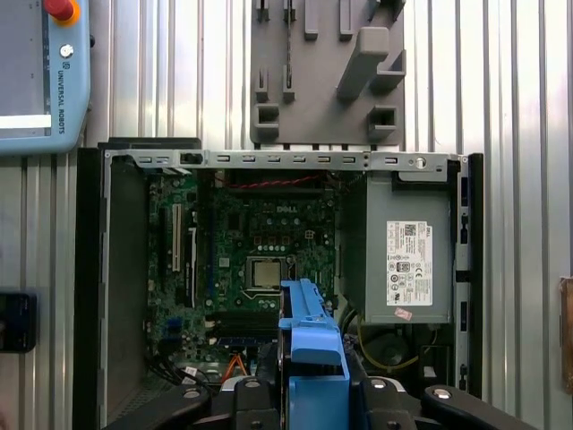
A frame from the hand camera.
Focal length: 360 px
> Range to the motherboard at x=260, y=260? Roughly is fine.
That's 46 centimeters.
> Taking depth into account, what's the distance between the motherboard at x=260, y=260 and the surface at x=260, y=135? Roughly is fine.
They're about 16 centimeters apart.
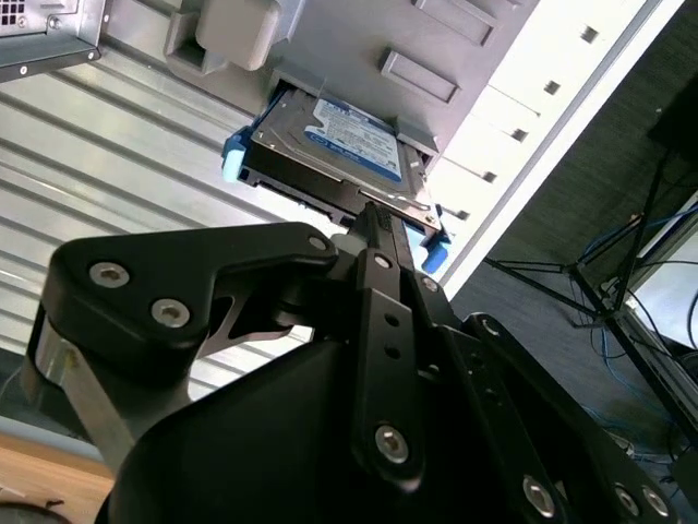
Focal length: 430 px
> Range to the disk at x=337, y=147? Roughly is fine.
That's 23 centimeters.
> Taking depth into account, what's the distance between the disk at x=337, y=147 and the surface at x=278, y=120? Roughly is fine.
They're about 3 centimeters apart.
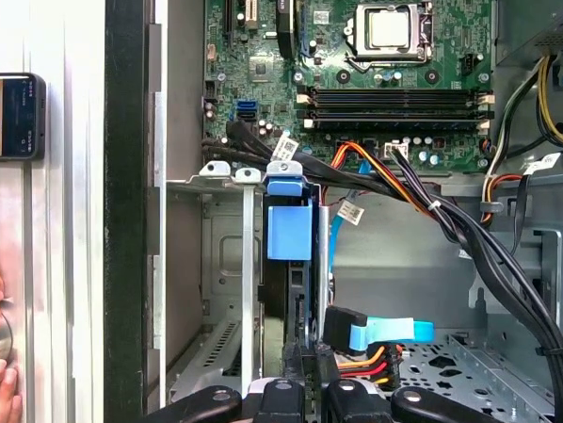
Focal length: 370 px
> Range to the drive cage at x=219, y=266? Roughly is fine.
That's 34 centimeters.
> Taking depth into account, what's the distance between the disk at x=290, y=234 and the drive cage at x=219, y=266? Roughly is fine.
They're about 17 centimeters apart.
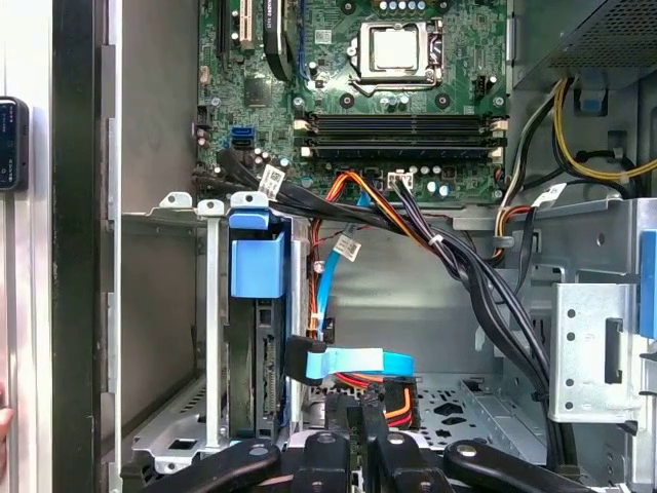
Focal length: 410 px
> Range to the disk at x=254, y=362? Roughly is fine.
That's 19 centimeters.
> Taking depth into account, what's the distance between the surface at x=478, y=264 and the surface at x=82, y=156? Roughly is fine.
They're about 22 centimeters apart.
